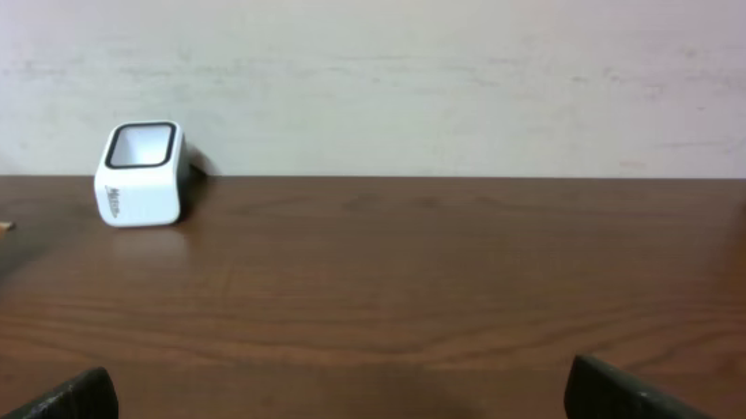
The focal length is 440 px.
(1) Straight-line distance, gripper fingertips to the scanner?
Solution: 17.1 inches
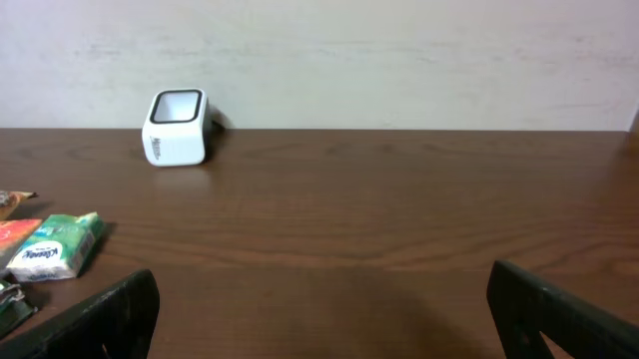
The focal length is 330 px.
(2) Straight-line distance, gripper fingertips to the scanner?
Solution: 17.3 inches
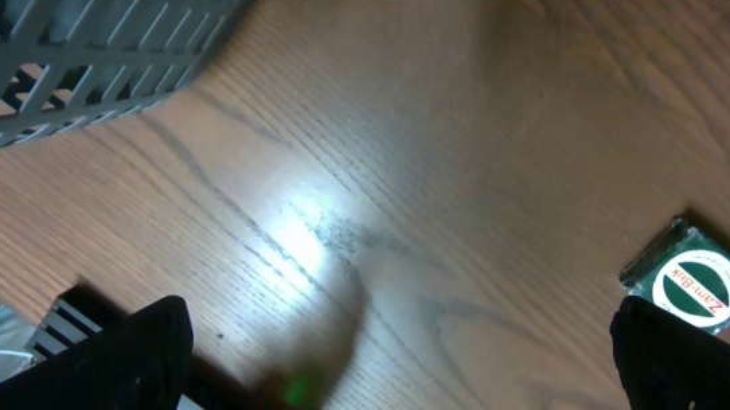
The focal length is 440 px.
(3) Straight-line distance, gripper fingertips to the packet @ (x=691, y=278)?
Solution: 11.0 inches
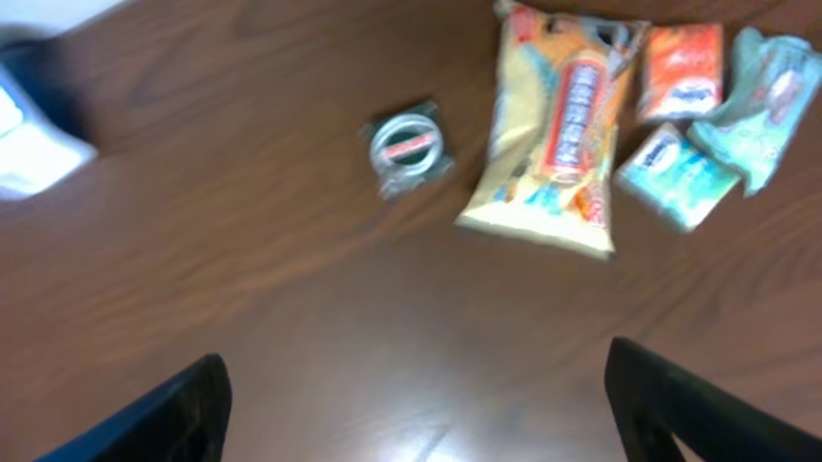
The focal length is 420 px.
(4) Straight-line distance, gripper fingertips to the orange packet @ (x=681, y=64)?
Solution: 15.0 inches
